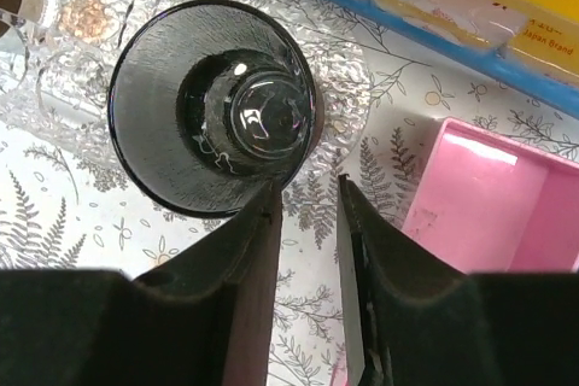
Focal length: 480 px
In gripper-forward terms, how far away is the pink bin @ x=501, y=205 from the tips? A rough figure will do. -> 2 inches
is the dark cup left of the jaws -> Yes
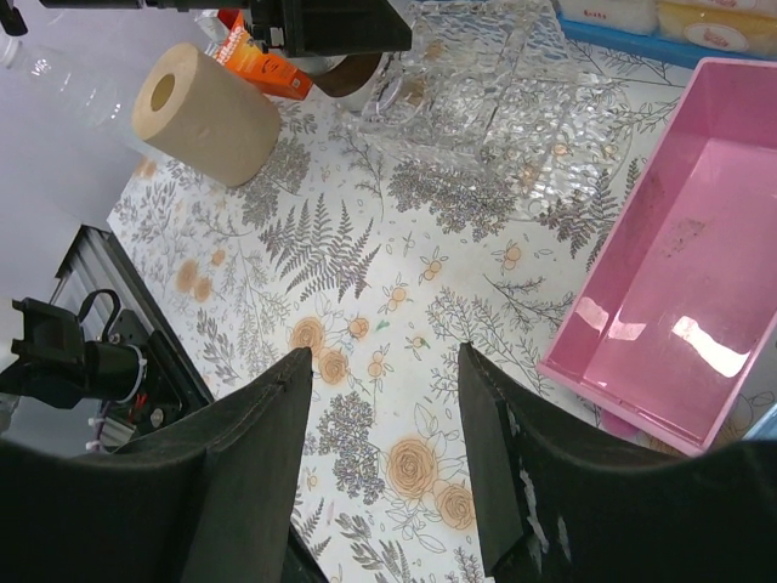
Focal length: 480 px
In gripper-forward terms, how far away is the pink bin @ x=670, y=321 from the tips? A rough figure will do. -> 3 inches
is the paper roll left of the jaws -> Yes
